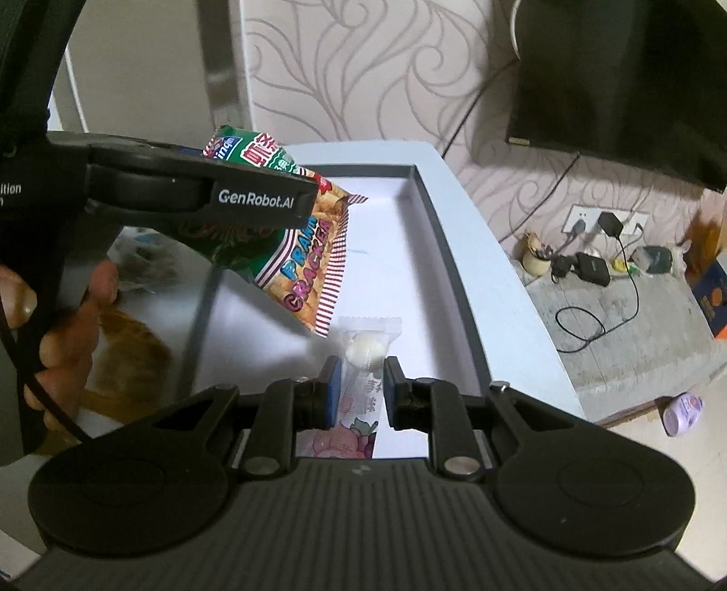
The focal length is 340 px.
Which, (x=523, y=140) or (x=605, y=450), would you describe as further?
(x=523, y=140)

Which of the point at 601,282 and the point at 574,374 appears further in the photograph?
the point at 601,282

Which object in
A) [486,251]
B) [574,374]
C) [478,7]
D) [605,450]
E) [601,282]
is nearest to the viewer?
[605,450]

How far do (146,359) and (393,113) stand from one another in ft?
1.808

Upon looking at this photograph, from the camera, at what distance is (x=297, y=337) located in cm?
23.6

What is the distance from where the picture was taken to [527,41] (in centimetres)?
38.3

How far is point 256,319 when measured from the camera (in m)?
0.245

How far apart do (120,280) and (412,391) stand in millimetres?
277

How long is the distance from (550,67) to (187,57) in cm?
58.6

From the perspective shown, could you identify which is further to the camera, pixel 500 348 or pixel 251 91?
pixel 251 91

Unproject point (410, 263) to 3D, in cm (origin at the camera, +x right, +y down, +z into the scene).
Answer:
(4.1, -2.0, 29.0)

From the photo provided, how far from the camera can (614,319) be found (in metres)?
0.697

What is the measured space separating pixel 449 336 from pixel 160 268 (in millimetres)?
250

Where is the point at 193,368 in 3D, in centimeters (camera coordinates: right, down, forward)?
(-10.3, 5.0, 18.5)

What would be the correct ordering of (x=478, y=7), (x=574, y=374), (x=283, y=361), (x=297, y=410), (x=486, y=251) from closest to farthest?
(x=297, y=410)
(x=283, y=361)
(x=486, y=251)
(x=478, y=7)
(x=574, y=374)

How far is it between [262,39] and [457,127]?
0.388m

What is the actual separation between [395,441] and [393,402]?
105mm

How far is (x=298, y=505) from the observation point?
46mm

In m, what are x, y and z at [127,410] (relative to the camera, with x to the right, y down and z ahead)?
(-0.146, 0.077, 0.164)

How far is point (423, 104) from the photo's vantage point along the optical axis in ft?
1.783

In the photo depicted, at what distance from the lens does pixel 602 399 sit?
2.006ft

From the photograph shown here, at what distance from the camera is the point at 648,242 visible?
0.809 metres

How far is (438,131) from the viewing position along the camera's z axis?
584mm
